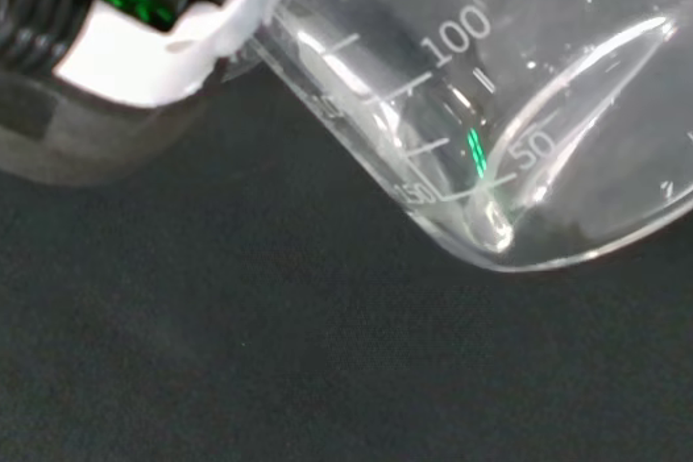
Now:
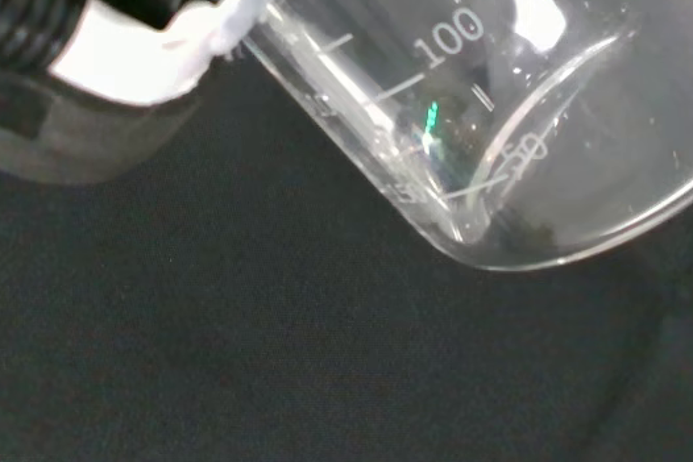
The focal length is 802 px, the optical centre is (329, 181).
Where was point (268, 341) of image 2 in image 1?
[370, 378]
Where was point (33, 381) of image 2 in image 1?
[134, 429]
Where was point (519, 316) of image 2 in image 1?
[656, 337]
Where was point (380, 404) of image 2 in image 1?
[502, 443]
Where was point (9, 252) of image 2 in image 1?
[104, 300]
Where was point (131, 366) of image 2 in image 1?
[229, 410]
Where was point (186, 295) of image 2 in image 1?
[280, 333]
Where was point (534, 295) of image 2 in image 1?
[670, 312]
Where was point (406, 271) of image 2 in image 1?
[516, 295]
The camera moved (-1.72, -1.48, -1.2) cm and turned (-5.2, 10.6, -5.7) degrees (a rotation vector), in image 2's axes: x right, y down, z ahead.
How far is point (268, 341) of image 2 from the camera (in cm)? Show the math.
In image 1: (370, 378)
Lens distortion: small
Corrected for the turn = (370, 378) rotated by (5.2, -10.6, 5.7) degrees = (206, 299)
Parallax in x = 206 - 268 = -62 px
Pixels from centre = 206 - 329 = -123 px
Depth = (focal length * move right - pixels from centre * move ahead) / parallax = (802 * (-1.72) - (-123) * (-1.2)) / (-62) = (-1379.44 - 147.6) / (-62) = -1527.04 / (-62) = 24.6 cm
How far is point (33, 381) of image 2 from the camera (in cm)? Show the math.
In image 1: (134, 429)
Lens distortion: small
Corrected for the turn = (134, 429) rotated by (5.2, -10.6, 5.7) degrees = (-47, 336)
Parallax in x = -47 - 33 = -80 px
Pixels from centre = -47 - 329 = -376 px
Depth = (focal length * move right - pixels from centre * move ahead) / parallax = (802 * (-1.72) - (-376) * (-1.2)) / (-80) = (-1379.44 - 451.2) / (-80) = -1830.64 / (-80) = 22.9 cm
